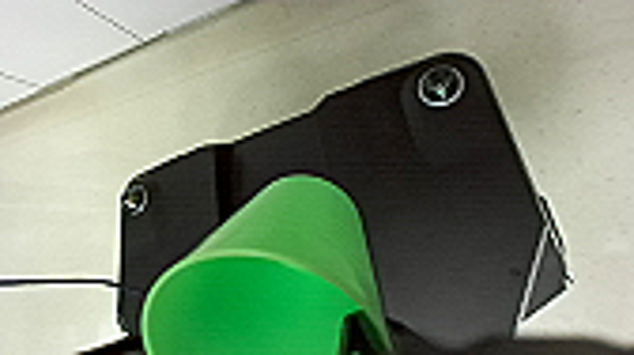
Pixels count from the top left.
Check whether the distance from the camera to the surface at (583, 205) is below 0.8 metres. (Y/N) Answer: Y
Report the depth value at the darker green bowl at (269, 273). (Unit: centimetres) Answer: Maybe 16.4 centimetres.
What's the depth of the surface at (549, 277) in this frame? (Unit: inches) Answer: I'd say 14.3 inches.
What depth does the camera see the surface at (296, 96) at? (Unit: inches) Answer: Around 32.7 inches.
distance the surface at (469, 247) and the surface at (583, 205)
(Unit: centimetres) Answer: Around 35.3 centimetres, point to point.
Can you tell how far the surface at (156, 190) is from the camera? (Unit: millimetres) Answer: About 599 millimetres from the camera.
